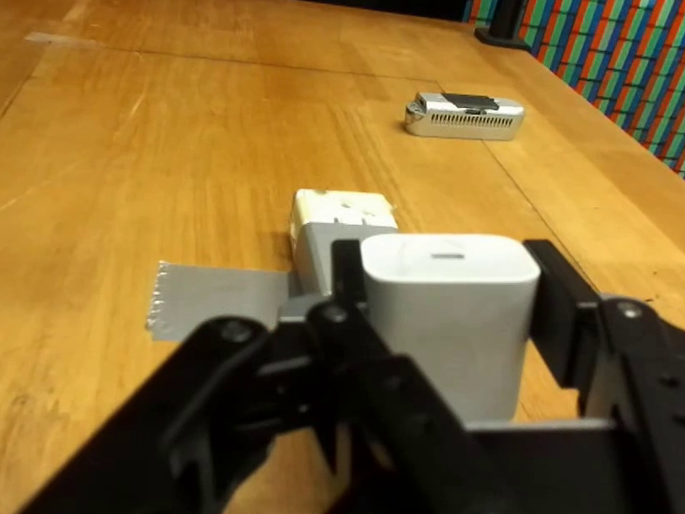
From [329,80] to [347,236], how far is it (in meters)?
0.271

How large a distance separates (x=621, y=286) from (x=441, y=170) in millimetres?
132

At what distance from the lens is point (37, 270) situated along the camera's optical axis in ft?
0.828

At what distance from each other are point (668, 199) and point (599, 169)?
1.93 inches

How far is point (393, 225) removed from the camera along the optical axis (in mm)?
272

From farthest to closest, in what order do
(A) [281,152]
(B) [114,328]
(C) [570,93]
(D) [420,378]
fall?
(C) [570,93] > (A) [281,152] > (B) [114,328] > (D) [420,378]

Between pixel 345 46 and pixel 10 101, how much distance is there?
30.8cm

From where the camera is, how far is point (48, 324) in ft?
0.751

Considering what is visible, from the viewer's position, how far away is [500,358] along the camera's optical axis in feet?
0.512

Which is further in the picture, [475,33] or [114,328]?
[475,33]

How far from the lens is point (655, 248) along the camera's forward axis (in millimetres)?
355

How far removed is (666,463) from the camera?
8.0 centimetres

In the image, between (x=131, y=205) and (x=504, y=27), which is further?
(x=504, y=27)

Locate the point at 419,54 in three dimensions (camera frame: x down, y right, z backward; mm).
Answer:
(-197, 75, -599)

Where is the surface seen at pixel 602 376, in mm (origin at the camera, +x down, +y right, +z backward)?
(24, 53, -125)

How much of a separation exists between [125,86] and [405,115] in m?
0.198

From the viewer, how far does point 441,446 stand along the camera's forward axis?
0.083 meters

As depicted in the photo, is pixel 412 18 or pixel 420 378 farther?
pixel 412 18

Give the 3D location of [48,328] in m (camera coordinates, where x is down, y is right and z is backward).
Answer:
(0.026, -0.107, -0.227)

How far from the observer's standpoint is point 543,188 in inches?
15.53

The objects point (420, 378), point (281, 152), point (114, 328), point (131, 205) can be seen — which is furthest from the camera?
point (281, 152)

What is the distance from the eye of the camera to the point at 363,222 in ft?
0.889

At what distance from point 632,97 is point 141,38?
80.4cm
